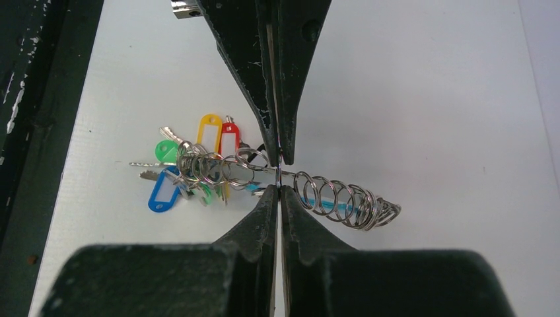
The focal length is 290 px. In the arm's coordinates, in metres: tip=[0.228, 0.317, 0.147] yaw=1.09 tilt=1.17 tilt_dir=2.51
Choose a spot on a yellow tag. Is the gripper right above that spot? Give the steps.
Yellow tag: at (209, 137)
Spot straight below the gripper: (233, 210)
Error right in the picture ≈ -0.028 m
Error up in the picture ≈ 0.073 m
Picture right, in the arm's axes = (cos(yaw), sin(yaw)) = (cos(1.09), sin(1.09)) = (0.462, 0.887)
Picture up, in the arm's axes = (-sin(yaw), cos(yaw)) = (-0.887, 0.462)
Move = error right · picture right + error up · picture up = -0.028 · (0.462, 0.887) + 0.073 · (-0.887, 0.462) = (-0.078, 0.009) m
Target = tip + move = (0.228, 0.317) + (-0.078, 0.009) = (0.150, 0.326) m
Distance to move = √((-0.078)² + 0.009²) = 0.079 m
Lined up (within 0.02 m)? 0.079 ≥ 0.02, so no
